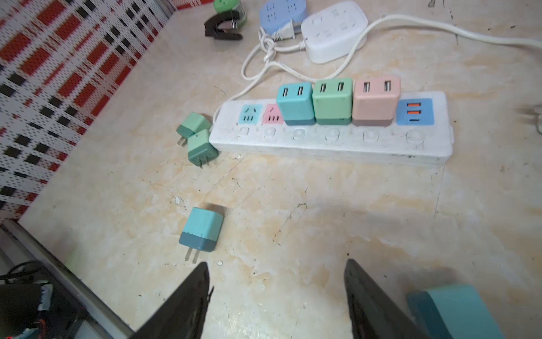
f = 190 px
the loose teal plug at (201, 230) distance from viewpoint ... 238mm
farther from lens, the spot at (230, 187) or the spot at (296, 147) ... The spot at (230, 187)
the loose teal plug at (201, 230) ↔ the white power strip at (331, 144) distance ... 189mm
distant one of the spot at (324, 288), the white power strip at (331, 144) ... The white power strip at (331, 144)
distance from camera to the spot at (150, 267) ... 270mm
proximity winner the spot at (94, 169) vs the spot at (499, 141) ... The spot at (499, 141)
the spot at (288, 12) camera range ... 374mm
